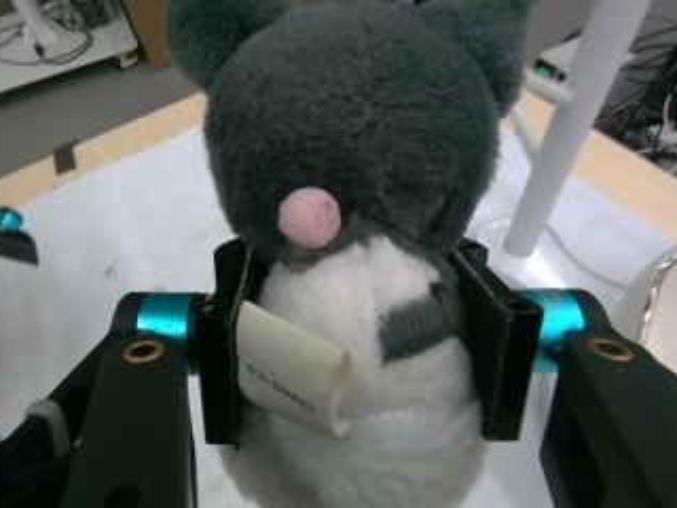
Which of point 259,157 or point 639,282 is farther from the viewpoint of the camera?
point 639,282

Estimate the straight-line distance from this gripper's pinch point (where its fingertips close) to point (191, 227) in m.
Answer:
0.289

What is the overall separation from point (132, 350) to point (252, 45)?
2.02 inches

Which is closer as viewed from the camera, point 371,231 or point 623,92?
point 371,231

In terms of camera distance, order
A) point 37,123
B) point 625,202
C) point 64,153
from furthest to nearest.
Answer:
point 37,123 > point 64,153 > point 625,202

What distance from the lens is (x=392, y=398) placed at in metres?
0.074

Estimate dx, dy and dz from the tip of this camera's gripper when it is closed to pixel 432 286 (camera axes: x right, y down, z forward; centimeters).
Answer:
(1.7, -0.1, -3.4)

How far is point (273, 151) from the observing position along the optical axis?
0.068 metres

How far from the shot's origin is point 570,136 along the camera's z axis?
244 mm

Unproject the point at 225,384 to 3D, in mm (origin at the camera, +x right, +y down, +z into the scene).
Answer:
(-19, 22, 75)

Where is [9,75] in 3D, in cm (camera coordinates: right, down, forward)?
(-120.7, -65.8, 157.6)

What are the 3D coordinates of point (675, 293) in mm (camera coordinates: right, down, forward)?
(164, 19, 238)

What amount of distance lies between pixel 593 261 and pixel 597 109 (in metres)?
0.135

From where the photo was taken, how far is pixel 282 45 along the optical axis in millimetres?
70

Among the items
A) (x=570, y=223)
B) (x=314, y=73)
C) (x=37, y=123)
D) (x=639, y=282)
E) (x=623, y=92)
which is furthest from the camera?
(x=37, y=123)

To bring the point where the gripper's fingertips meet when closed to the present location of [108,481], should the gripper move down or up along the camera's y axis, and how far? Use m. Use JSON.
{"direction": "down", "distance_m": 0.016}

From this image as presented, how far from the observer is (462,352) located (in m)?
0.083

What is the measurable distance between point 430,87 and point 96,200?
408 millimetres

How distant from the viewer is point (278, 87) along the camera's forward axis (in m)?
0.067

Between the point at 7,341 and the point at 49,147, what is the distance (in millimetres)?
1388

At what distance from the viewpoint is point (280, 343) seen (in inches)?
2.65

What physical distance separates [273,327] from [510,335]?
0.128 ft

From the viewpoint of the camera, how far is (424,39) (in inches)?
2.74

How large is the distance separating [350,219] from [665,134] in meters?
1.506

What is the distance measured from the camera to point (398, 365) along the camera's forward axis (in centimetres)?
7.4

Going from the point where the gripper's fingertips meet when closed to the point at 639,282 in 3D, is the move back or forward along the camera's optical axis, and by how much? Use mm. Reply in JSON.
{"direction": "forward", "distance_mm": 119}

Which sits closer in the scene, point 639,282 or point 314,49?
point 314,49
